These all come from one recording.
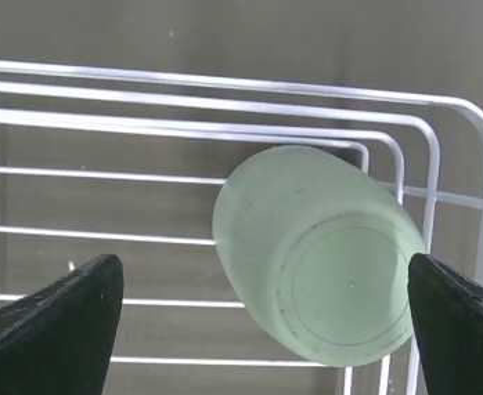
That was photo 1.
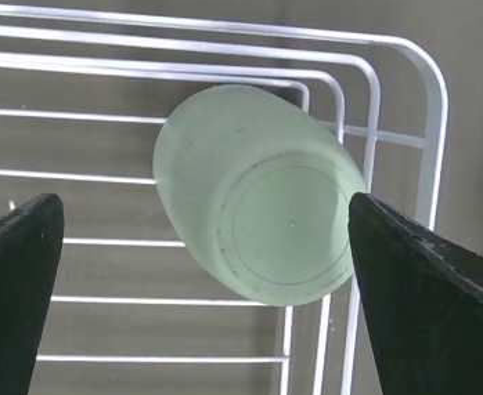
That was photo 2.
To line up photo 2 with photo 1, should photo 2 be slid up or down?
Down
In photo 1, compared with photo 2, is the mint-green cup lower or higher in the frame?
Lower
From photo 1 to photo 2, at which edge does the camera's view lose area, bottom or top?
Top
